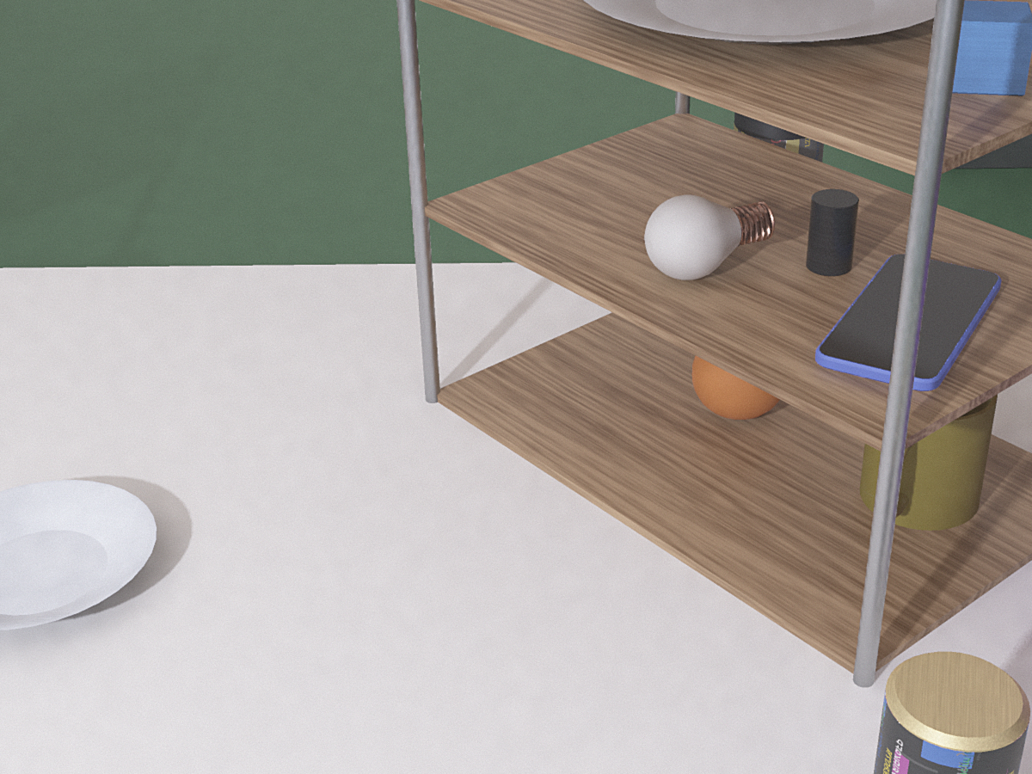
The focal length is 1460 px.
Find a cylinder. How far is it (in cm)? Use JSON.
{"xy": [832, 232], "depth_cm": 93.4}
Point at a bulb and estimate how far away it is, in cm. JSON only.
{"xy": [702, 234], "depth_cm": 91.7}
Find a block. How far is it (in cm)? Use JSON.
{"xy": [994, 48], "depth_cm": 76.2}
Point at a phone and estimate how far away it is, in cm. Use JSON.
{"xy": [941, 327], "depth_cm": 87.3}
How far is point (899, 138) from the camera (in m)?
0.729
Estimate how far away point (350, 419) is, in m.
1.133
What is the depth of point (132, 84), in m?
4.340
